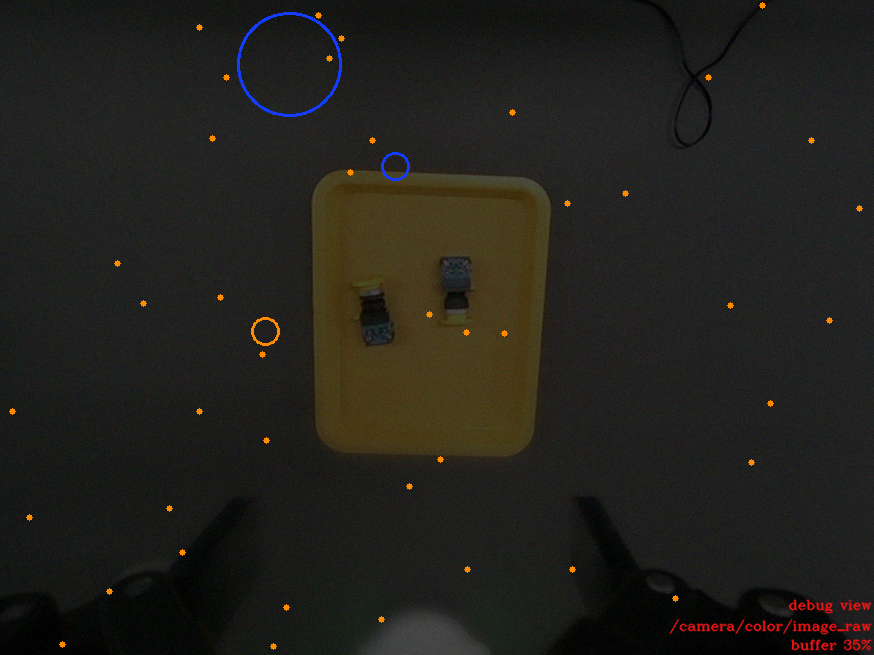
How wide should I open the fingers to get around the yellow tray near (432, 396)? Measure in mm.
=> 267
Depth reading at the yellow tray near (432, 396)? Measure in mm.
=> 664
